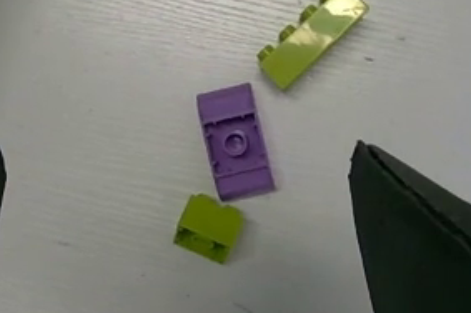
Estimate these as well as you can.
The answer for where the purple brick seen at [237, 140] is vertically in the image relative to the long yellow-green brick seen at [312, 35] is down.
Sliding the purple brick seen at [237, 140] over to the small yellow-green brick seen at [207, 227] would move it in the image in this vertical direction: down.
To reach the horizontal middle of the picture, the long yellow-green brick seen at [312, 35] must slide left.
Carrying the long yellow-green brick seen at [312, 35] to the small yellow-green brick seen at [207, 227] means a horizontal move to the left in the frame.
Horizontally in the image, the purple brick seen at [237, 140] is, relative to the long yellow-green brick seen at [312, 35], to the left.
